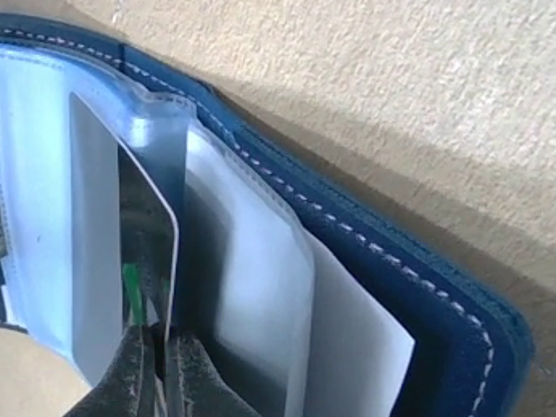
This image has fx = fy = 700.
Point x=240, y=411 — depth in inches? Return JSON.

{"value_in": 3.7}

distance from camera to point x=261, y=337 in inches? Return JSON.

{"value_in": 5.0}

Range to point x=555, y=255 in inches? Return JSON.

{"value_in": 3.8}

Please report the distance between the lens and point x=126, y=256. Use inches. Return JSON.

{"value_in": 6.0}

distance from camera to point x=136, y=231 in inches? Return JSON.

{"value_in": 5.7}

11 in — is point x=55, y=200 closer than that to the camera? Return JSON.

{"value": true}

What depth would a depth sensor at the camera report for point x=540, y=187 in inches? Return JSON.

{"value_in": 3.8}

